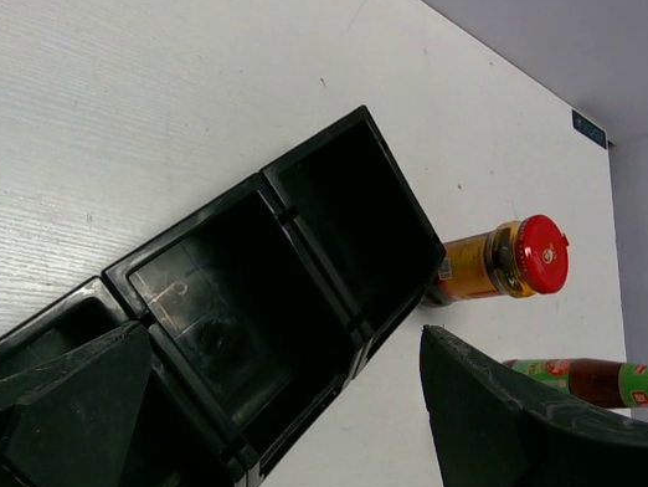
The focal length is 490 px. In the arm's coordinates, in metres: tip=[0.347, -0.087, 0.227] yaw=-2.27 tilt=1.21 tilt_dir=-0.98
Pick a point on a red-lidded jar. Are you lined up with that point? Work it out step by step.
Red-lidded jar: pixel (520, 259)
Where the gripper would land if lowered vertically: (103, 365)
Gap right in the image ≈ 0.275 m
Gap up in the image ≈ 0.086 m
Image right, in the arm's axes = (cos(yaw), sin(yaw)) = (cos(-2.27), sin(-2.27)) = (-0.644, -0.765)
Image up, in the arm's axes = (-sin(yaw), cos(yaw)) = (0.765, -0.644)
Move = gap right × image right + gap up × image up = 0.275 × (-0.644, -0.765) + 0.086 × (0.765, -0.644) = (-0.111, -0.266) m
New position = tip + move = (0.347, -0.087) + (-0.111, -0.266) = (0.236, -0.353) m
Length of the move = √((-0.111)² + (-0.266)²) = 0.288 m
Lined up (within 0.02 m)? 0.288 ≥ 0.02, so no
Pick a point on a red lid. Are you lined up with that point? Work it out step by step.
Red lid: pixel (541, 244)
Where the gripper would land if lowered vertically: (103, 365)
Gap right in the image ≈ 0.295 m
Gap up in the image ≈ 0.100 m
Image right, in the arm's axes = (cos(yaw), sin(yaw)) = (cos(-2.27), sin(-2.27)) = (-0.644, -0.765)
Image up, in the arm's axes = (-sin(yaw), cos(yaw)) = (0.765, -0.644)
Move = gap right × image right + gap up × image up = 0.295 × (-0.644, -0.765) + 0.100 × (0.765, -0.644) = (-0.113, -0.290) m
New position = tip + move = (0.347, -0.087) + (-0.113, -0.290) = (0.234, -0.377) m
Length of the move = √((-0.113)² + (-0.290)²) = 0.311 m
Lined up (within 0.02 m)? 0.311 ≥ 0.02, so no
